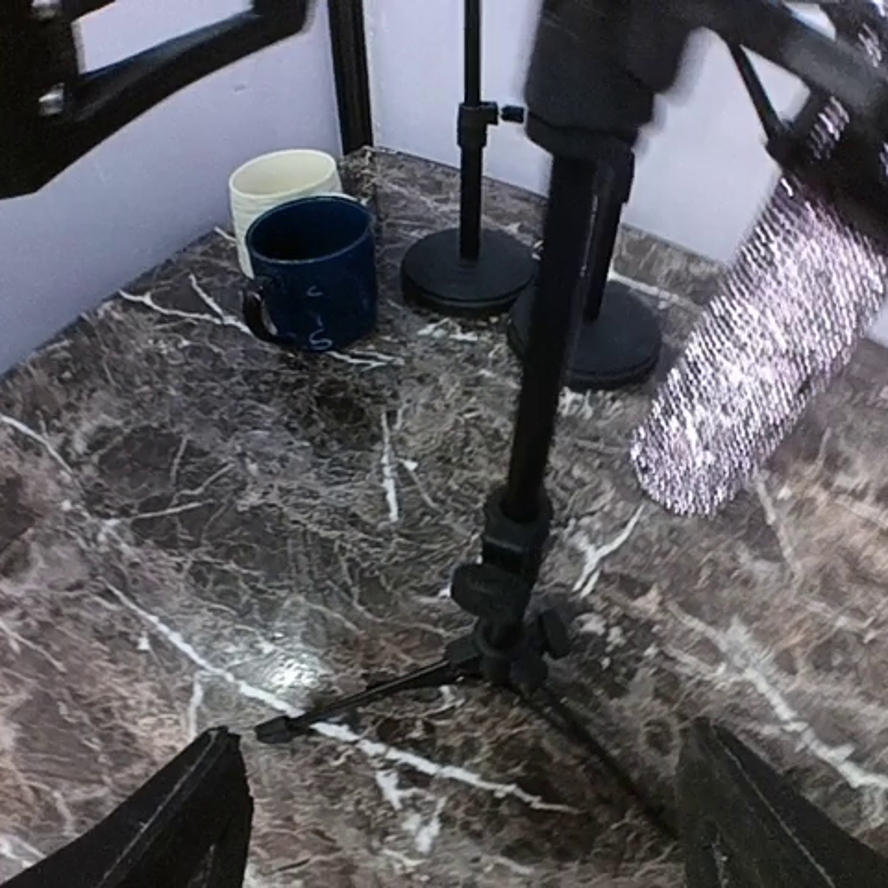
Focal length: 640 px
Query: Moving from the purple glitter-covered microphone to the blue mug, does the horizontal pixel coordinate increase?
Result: No.
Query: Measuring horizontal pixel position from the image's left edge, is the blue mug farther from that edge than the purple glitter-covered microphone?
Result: No.
